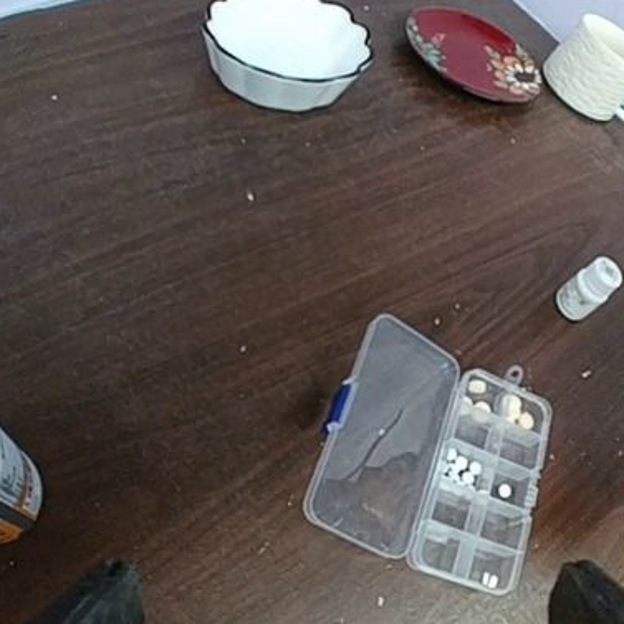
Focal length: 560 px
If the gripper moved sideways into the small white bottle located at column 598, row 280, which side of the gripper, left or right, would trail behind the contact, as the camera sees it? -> left
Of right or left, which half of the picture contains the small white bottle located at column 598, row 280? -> right
